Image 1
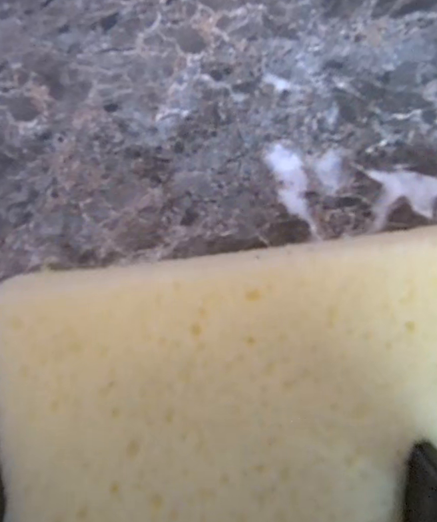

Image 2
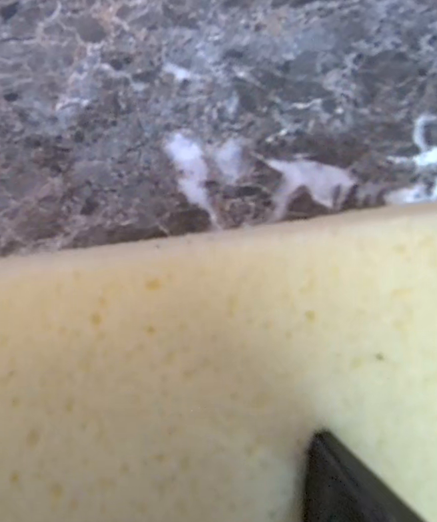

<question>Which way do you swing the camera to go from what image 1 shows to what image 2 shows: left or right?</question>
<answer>right</answer>
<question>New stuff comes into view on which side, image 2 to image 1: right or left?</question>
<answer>left</answer>
